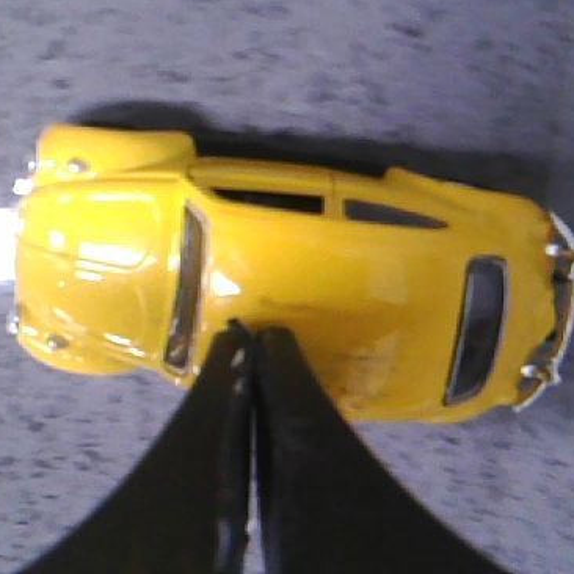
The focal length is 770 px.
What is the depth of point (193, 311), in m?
0.13
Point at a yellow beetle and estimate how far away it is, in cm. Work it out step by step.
Pixel: (425, 292)
Endpoints: (18, 234), (573, 325)
Apparent size = sqrt((573 - 18)^2 + (325 - 234)^2) = 562 px
Actual size: about 10.3 cm
Depth = focal length * actual size / apparent size = 770 * 10.3 / 562 = 14.1 cm
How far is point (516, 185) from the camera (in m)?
0.16
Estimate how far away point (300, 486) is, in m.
0.07
